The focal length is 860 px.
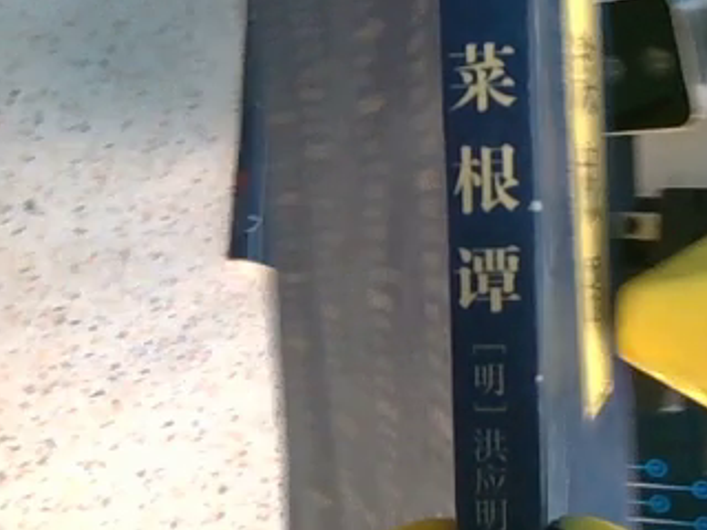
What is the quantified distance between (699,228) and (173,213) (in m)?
0.200

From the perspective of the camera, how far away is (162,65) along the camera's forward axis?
0.340 meters

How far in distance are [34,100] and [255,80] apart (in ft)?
0.368

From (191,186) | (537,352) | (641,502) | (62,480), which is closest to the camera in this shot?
(537,352)

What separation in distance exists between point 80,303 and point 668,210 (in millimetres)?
195

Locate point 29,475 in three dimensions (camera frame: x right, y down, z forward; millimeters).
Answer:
(-100, 66, 290)

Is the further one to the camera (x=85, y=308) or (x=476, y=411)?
(x=85, y=308)

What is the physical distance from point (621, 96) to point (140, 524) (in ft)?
0.750

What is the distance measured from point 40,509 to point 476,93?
0.260 m

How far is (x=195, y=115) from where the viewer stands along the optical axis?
1.166 feet

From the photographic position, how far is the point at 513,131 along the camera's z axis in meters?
0.075

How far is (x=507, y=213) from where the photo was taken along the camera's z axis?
7.5cm

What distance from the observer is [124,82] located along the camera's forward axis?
324mm

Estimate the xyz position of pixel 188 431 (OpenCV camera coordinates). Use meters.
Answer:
(-0.063, 0.065, 0.352)

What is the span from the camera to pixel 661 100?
240mm

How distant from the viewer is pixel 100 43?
0.314 meters

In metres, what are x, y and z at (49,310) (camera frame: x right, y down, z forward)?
(-0.096, 0.015, 0.296)

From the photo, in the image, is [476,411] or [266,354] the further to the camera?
[266,354]

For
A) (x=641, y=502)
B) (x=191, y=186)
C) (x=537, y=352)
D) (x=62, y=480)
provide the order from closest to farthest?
(x=537, y=352)
(x=62, y=480)
(x=191, y=186)
(x=641, y=502)

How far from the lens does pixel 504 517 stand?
76 mm

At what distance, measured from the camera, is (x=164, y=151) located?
34.1 centimetres

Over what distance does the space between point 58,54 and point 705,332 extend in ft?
0.751
